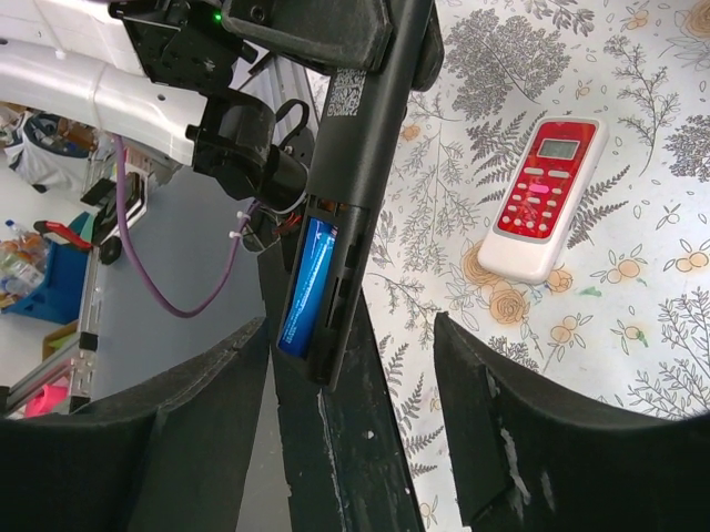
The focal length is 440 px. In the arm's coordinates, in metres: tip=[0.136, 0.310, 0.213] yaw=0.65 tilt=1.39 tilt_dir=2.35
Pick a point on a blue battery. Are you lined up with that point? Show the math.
Blue battery: at (296, 333)
Going straight down, the gripper lands at: (351, 326)
Error right in the picture ~ -0.011 m
Error up in the picture ~ -0.004 m
Picture right, in the arm's axes = (cos(yaw), sin(yaw)) = (cos(0.65), sin(0.65)) = (0.796, 0.605)
Picture up, in the arm's axes = (-sin(yaw), cos(yaw)) = (-0.605, 0.796)
Move = error right * picture right + error up * picture up = -0.011 * (0.796, 0.605) + (-0.004) * (-0.605, 0.796) = (-0.006, -0.010) m
Target = tip + move = (0.136, 0.310) + (-0.006, -0.010) = (0.130, 0.300) m
Distance to move = sqrt((-0.006)**2 + (-0.010)**2) = 0.012 m
Lined up (within 0.02 m)? 0.012 < 0.02, so yes
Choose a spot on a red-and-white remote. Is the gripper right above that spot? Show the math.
Red-and-white remote: at (526, 237)
Going straight down, the gripper lands at: (351, 326)
Error right in the picture ~ 0.028 m
Error up in the picture ~ 0.114 m
Picture right, in the arm's axes = (cos(yaw), sin(yaw)) = (cos(0.65), sin(0.65)) = (0.796, 0.605)
Picture up, in the arm's axes = (-sin(yaw), cos(yaw)) = (-0.605, 0.796)
Move = error right * picture right + error up * picture up = 0.028 * (0.796, 0.605) + 0.114 * (-0.605, 0.796) = (-0.047, 0.108) m
Target = tip + move = (0.136, 0.310) + (-0.047, 0.108) = (0.089, 0.418) m
Distance to move = sqrt((-0.047)**2 + 0.108**2) = 0.118 m
Lined up (within 0.02 m)? 0.118 >= 0.02, so no
